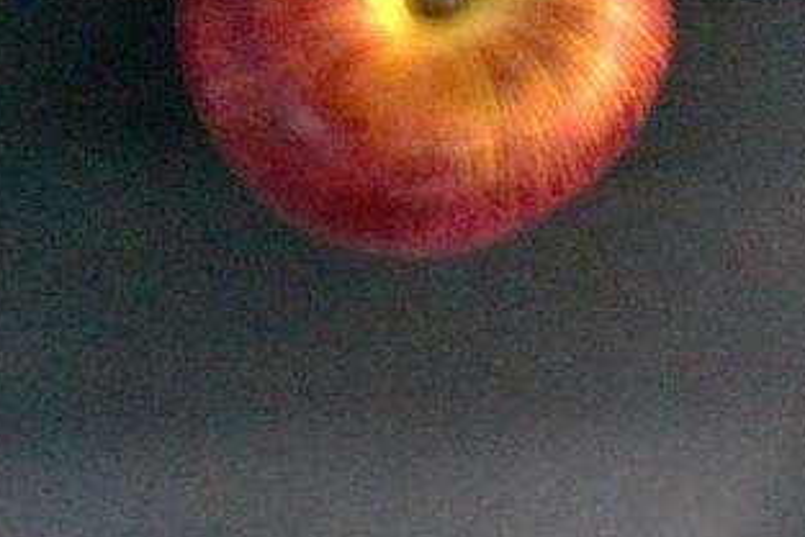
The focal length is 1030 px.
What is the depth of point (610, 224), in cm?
20.4
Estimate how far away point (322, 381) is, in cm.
20.6
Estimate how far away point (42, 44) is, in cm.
20.8
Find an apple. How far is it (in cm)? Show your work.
Location: (423, 19)
Edges: (178, 14), (669, 14)
Apparent size = 669 - 178 = 491 px
Physical size: about 7.6 cm
Depth = focal length * physical size / apparent size = 1030 * 7.6 / 491 = 15.9 cm
